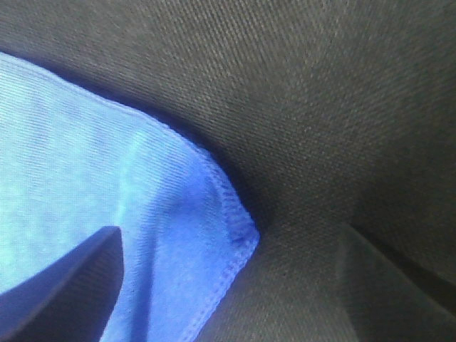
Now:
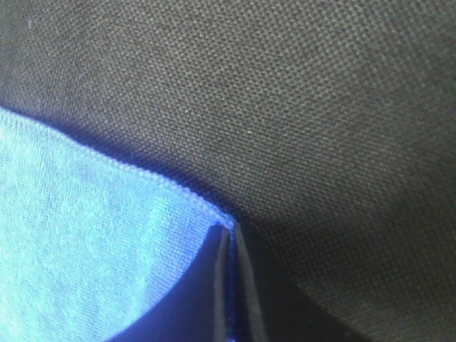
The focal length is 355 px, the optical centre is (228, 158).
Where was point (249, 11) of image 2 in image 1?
out of view
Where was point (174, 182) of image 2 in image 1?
[155, 118]
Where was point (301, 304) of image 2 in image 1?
on the gripper
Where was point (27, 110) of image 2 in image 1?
[17, 51]
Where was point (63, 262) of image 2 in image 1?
[50, 197]
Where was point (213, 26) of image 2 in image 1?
out of view
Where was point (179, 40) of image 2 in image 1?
out of view
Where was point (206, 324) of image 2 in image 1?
on the gripper
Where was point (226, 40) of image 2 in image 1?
out of view
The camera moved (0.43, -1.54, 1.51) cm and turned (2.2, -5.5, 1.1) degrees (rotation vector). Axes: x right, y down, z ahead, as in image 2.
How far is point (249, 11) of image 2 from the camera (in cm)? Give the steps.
Match in image 1: out of view, so can't triangulate
Depth ≈ 9.8 cm
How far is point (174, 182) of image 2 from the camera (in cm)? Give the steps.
Match in image 1: (155, 118)
Lens distortion: small
Corrected for the turn = (155, 118) rotated by (-2.2, 5.5, -1.1) degrees = (190, 133)
Shift in y = 133 − 182 = -49 px
Pixels from centre = 133 − 158 = -25 px
Depth = (focal length × move down − pixels from centre × move ahead) ÷ shift = (355 × (-1.54) − (-25) × 1.51) ÷ (-49) = (-546.7 − (-37.75)) ÷ (-49) = -508.95 ÷ (-49) = 10.4 cm
